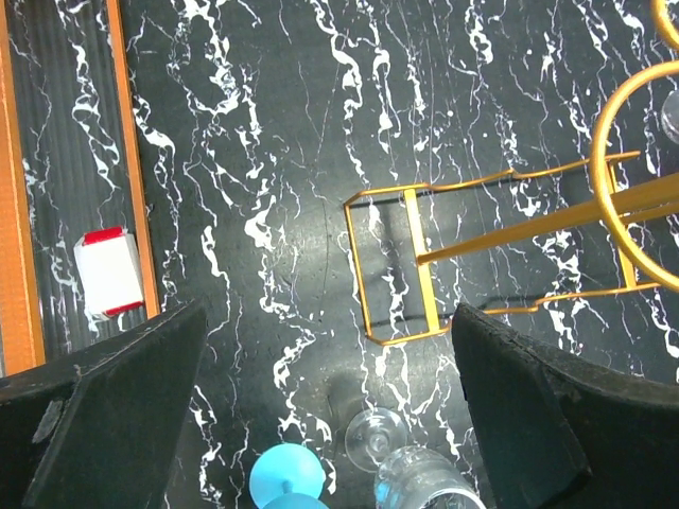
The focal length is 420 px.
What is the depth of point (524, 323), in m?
0.476
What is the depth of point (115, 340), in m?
0.103
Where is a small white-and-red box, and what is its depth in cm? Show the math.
Pixel: (107, 255)
Opposite edges: (100, 230), (119, 312)
Span in the image = √((119 - 100)² + (312 - 230)²) = 84 px
True span ≈ 8.0 cm
Depth = focal length × true span / span in the image = 420 × 8.0 / 84 = 40.0 cm
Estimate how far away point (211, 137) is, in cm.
43.6
